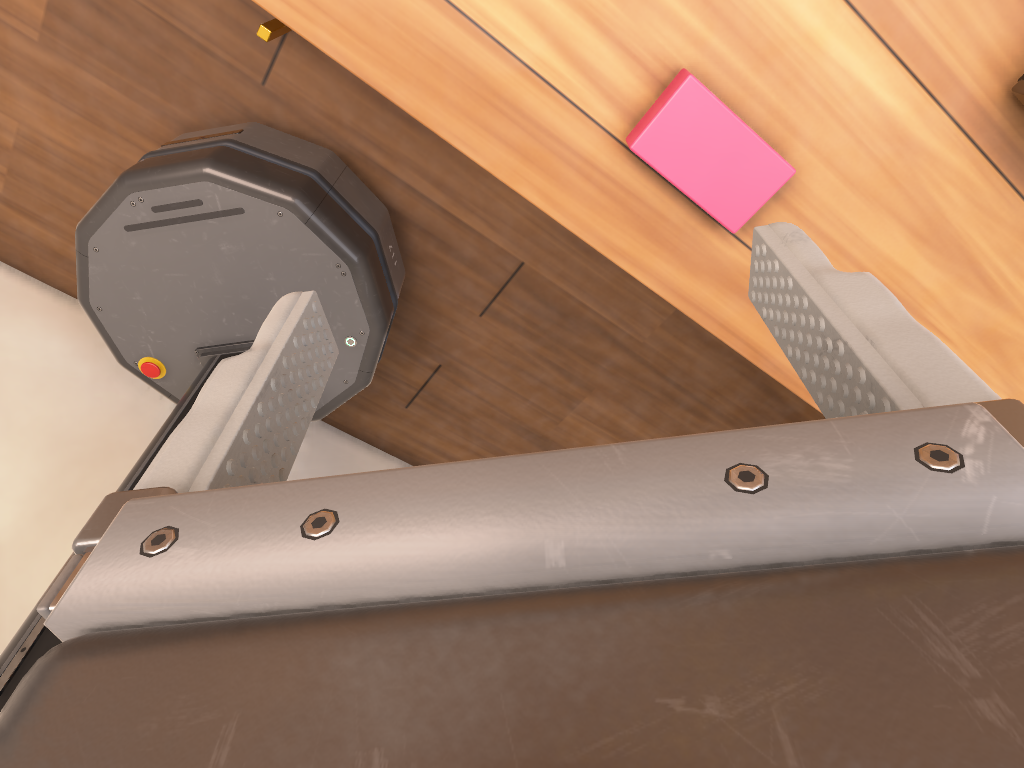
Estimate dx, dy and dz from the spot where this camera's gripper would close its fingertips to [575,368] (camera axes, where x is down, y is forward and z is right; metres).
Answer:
(-0.012, 1.273, 0.142)

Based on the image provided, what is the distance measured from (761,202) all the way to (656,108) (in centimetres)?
9.7

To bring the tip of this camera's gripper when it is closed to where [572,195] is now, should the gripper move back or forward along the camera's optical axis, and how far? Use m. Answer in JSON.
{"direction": "forward", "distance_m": 0.277}

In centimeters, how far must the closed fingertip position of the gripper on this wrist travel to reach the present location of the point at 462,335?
123.0

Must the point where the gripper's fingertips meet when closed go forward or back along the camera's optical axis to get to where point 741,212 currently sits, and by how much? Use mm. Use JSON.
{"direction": "forward", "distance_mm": 261}

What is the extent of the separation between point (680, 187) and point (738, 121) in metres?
0.051

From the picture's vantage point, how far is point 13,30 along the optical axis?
1030 mm

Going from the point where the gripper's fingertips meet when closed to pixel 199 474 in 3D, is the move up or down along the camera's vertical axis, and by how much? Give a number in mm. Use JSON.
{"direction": "down", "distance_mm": 40}

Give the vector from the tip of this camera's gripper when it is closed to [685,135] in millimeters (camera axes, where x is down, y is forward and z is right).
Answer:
(-134, 231, 105)

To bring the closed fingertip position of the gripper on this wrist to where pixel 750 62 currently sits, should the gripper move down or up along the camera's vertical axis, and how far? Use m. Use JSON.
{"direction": "up", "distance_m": 0.178}

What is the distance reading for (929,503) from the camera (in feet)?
0.209

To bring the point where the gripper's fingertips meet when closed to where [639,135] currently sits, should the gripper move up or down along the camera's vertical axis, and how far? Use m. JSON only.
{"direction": "up", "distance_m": 0.135}

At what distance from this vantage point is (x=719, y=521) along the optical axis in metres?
0.066

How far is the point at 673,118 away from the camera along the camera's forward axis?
0.387 m

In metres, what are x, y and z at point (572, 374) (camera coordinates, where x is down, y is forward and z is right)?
(-0.022, 1.446, 0.141)

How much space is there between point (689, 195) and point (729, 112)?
0.055 metres

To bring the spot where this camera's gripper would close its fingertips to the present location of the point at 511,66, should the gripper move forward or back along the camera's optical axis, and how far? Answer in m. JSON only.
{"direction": "forward", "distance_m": 0.228}

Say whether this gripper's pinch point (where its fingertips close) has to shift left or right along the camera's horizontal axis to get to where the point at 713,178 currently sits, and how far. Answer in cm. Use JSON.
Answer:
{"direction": "right", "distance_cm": 12.8}

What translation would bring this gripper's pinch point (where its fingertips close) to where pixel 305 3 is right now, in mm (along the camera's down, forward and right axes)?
(-204, 208, -129)

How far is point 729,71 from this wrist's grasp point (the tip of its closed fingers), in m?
0.316
